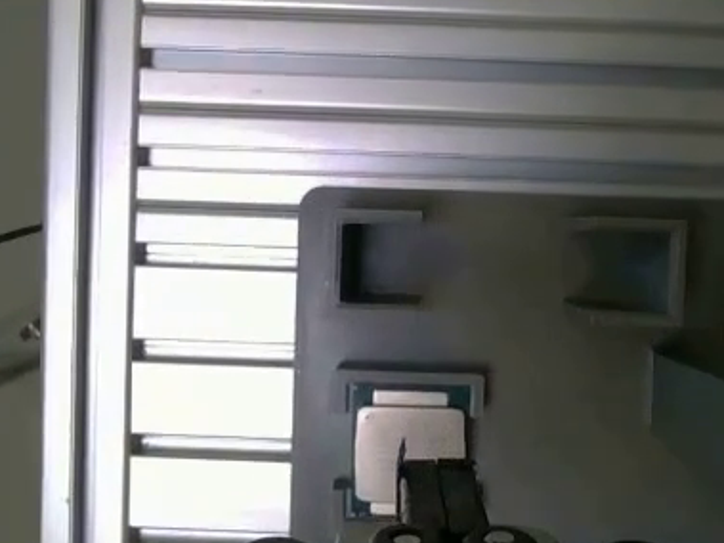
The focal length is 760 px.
How far apart, point to point, are the surface at (266,467) and the surface at (574,511)? Tell me briefly.
=> approx 127mm
Estimate depth: the surface at (193,534). Tell me briefly.
=> Roughly 318mm.
If I drew a straight line from the surface at (12,123) to the surface at (132,148), how long would it be? Tell me briefly.
=> Looks like 961mm.
How far does the surface at (574,511) lie from the point of view of this shot? Tell me briefly.
=> Maybe 306mm.
